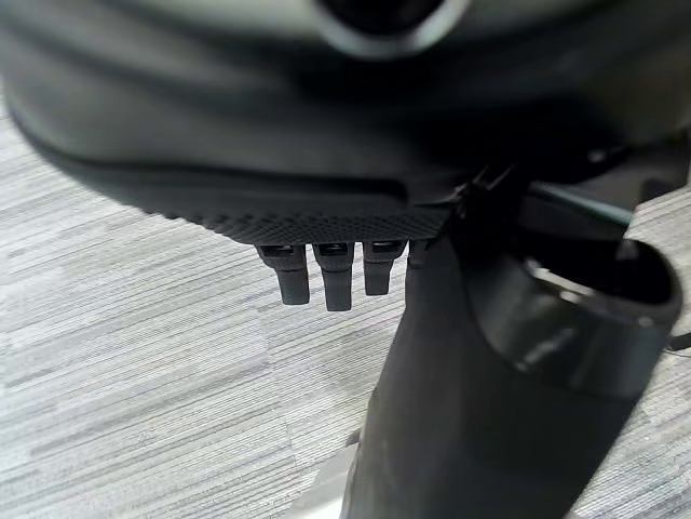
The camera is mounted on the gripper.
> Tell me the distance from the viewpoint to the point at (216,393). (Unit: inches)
From the lens, the point at (216,393) is about 21.3 in away.
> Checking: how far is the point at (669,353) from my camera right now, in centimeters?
From where the picture was taken, the point at (669,353) is about 51.8 cm away.
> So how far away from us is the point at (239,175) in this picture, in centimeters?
The camera is separated from the point at (239,175) by 6.2 cm.
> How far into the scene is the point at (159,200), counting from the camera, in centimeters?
Measured from the camera, the point at (159,200) is 6.6 cm away.
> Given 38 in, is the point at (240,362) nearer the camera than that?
yes
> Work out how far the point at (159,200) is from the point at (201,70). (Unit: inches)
distance from the point at (159,200) to the point at (201,70) is roughly 1.2 in
